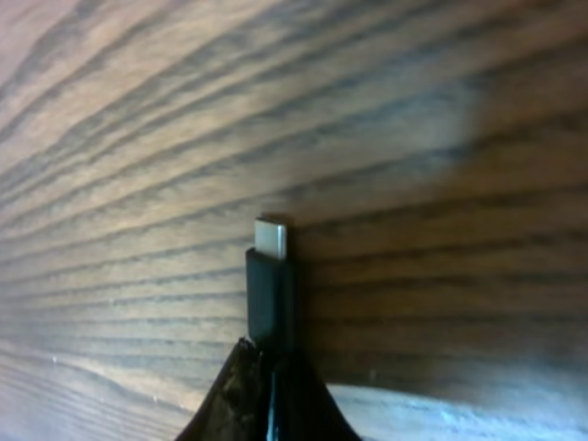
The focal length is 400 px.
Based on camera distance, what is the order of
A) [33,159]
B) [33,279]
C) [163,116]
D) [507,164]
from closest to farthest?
1. [507,164]
2. [163,116]
3. [33,159]
4. [33,279]

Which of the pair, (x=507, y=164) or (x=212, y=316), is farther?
(x=212, y=316)

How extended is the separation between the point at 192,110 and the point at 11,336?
15.2 cm

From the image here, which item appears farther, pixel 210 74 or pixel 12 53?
pixel 12 53

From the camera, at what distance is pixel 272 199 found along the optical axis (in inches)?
3.32

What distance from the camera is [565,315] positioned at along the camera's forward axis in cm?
6.8

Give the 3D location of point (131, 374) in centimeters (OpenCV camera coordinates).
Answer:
(-5.7, 5.4, 13.6)

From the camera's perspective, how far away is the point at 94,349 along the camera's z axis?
141 millimetres

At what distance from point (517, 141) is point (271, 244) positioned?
48 mm

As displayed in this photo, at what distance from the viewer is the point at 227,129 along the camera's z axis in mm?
82

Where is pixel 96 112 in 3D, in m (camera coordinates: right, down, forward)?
(-0.049, -0.027, 0.096)

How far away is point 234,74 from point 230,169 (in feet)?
0.065

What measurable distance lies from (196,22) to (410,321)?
0.238 feet

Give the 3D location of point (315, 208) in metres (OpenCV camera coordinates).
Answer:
(0.004, -0.002, 0.081)

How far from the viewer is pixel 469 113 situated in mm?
63

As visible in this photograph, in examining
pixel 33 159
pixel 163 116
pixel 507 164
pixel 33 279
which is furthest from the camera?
pixel 33 279

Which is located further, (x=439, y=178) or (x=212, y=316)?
(x=212, y=316)

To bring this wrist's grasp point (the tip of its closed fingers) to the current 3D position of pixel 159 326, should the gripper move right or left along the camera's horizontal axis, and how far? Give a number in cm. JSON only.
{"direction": "left", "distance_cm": 3.7}

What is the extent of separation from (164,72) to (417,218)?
0.195ft

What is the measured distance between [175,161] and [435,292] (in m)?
0.062

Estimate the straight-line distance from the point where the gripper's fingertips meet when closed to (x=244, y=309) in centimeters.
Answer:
1.6

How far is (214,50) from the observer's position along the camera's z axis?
0.077 metres

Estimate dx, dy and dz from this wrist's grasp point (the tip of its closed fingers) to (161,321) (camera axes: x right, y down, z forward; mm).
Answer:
(-36, -4, 22)

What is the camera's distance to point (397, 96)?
2.61 inches

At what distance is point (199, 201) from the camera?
3.66 inches

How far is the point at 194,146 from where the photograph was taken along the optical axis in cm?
8.7

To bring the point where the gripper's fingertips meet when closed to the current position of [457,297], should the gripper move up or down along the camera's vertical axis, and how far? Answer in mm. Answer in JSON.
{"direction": "up", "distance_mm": 20}
